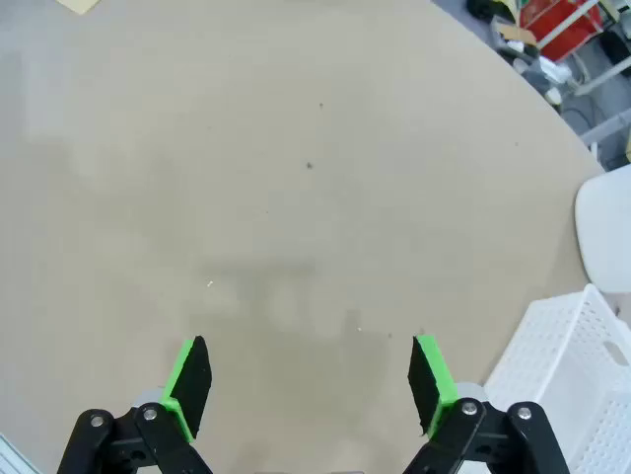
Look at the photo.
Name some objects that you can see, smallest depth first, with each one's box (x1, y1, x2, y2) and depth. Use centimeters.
1. white chair: [575, 165, 631, 293], 27.0 cm
2. white plastic basket: [485, 284, 631, 474], 28.8 cm
3. cardboard piece: [497, 24, 536, 45], 141.8 cm

